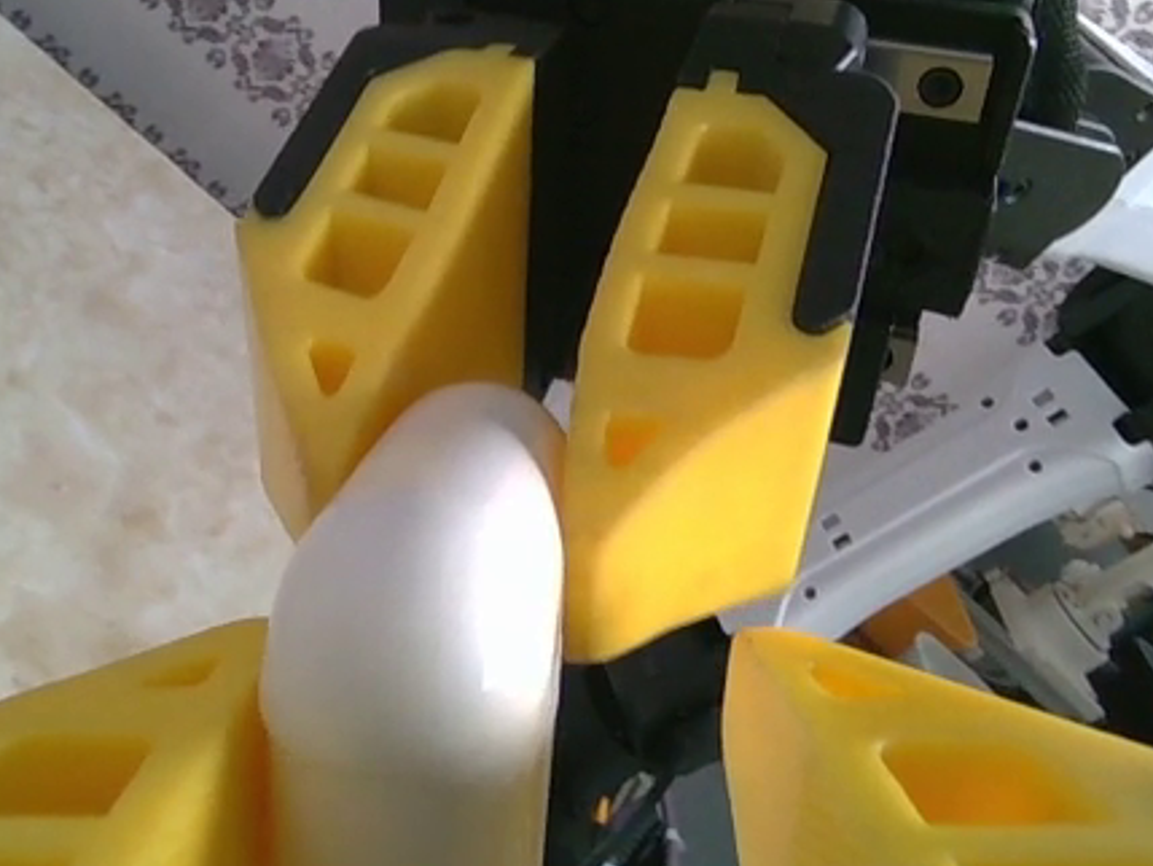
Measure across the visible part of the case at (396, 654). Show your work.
True size ≈ 2.2 cm
Edges: (267, 654), (560, 654)
Size in the image = 560 - 267 = 293 px
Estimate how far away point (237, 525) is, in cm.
52.2
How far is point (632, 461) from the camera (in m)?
0.096
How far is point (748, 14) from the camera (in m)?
0.136
